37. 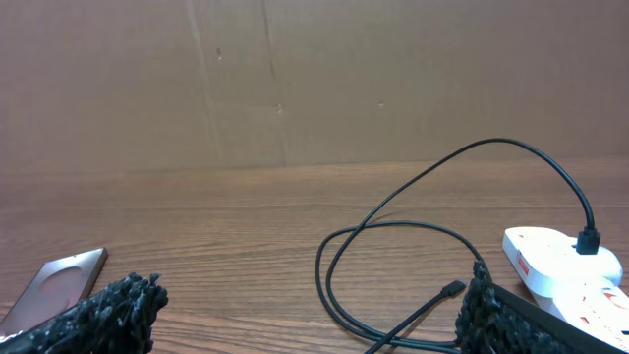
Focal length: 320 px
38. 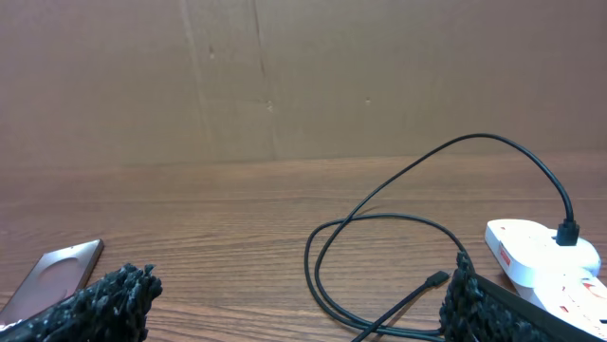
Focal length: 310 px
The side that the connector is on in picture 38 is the right.
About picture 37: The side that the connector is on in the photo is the right.
